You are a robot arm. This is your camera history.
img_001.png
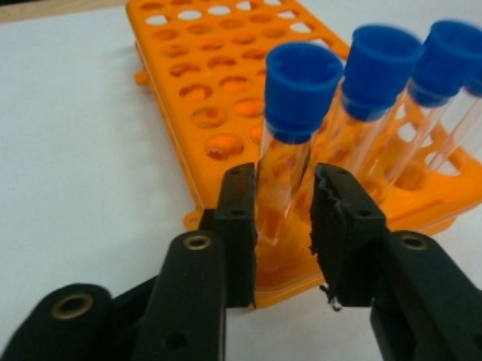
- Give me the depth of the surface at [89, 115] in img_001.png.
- Estimated at 24.2 cm.
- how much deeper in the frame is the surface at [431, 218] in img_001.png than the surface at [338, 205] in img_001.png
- Looks like 5.6 cm.
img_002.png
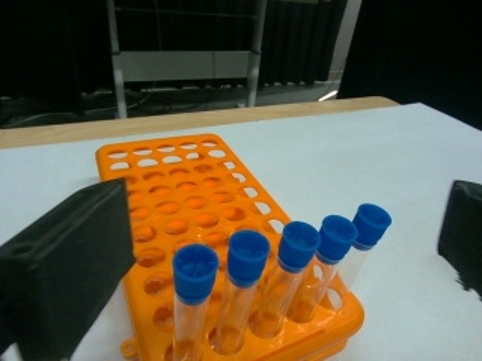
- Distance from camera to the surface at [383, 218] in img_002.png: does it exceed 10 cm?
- Yes.
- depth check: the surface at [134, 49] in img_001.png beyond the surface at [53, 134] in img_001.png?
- Yes.
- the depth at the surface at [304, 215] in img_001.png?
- Around 10.8 cm.
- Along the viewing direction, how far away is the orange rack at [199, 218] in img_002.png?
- Depth: 24.7 cm.
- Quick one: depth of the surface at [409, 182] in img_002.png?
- I'd estimate 40.7 cm.
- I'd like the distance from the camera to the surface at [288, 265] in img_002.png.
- The camera is 14.0 cm from the surface at [288, 265] in img_002.png.
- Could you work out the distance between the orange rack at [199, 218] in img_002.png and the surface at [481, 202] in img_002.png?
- The distance is about 19.7 cm.
